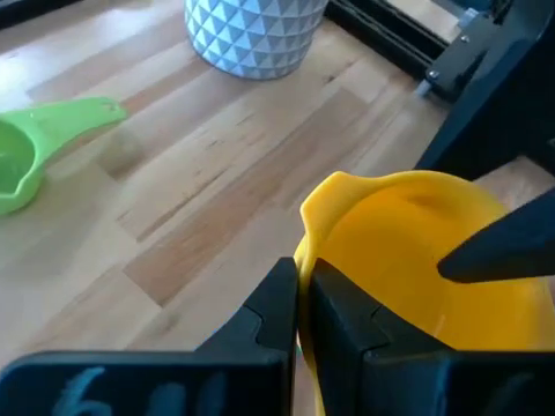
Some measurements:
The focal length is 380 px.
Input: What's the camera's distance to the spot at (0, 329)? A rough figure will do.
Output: 211 mm
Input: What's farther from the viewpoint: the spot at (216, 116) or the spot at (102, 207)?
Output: The spot at (216, 116)
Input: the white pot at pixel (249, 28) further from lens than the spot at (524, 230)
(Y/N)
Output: Y
